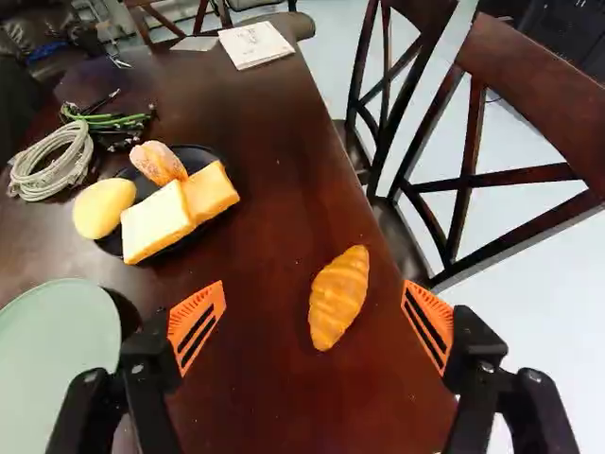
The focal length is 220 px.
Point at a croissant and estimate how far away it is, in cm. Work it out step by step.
Pixel: (338, 288)
Edge pixels: (328, 348), (346, 251)
Apparent span = sqrt((346 - 328)^2 + (348 - 251)^2) = 99 px
Real span ≈ 12.2 cm
Distance from the camera = focal length * real span / apparent span = 220 * 12.2 / 99 = 27.1 cm
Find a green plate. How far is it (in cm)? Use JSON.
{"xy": [60, 328], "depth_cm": 30.3}
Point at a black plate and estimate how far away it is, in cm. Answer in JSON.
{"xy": [196, 156], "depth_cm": 45.0}
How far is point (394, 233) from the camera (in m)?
0.711
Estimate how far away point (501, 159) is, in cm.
137.2
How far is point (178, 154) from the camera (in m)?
0.457
